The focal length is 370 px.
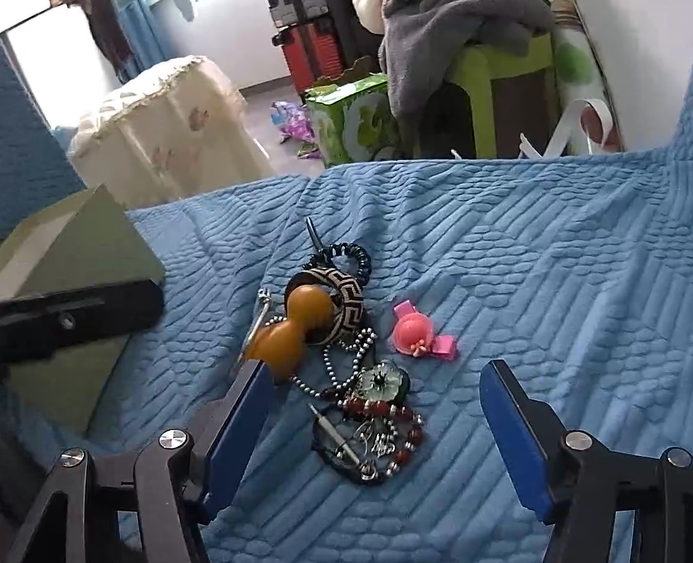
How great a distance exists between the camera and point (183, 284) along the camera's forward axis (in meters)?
0.306

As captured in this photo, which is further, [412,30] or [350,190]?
[412,30]

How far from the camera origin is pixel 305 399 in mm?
200

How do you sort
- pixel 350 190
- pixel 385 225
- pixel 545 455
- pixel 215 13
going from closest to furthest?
1. pixel 545 455
2. pixel 385 225
3. pixel 350 190
4. pixel 215 13

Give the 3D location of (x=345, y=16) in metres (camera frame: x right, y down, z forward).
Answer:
(-0.023, -1.013, 1.175)

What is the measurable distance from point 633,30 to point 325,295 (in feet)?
1.998

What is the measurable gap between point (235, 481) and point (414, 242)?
21.5cm

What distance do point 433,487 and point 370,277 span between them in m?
0.143

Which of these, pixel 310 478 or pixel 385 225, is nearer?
pixel 310 478

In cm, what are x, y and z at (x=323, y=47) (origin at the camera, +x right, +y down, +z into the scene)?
(-11.4, -98.9, 136.0)

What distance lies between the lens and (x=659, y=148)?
0.810 ft

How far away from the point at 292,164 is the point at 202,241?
3.415ft

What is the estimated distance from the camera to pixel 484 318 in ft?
0.690

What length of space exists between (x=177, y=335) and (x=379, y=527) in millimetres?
203

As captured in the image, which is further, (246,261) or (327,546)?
(246,261)

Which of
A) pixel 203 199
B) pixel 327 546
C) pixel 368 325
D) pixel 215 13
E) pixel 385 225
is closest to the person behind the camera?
pixel 327 546

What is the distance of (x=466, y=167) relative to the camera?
31.1cm

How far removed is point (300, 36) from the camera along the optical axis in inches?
52.59

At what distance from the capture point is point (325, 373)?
211mm

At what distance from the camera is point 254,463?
0.179 metres

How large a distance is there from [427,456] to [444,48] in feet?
1.845

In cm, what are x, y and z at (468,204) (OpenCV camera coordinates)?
(9.5, -6.0, 27.8)

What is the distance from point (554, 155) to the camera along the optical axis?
1.585 feet
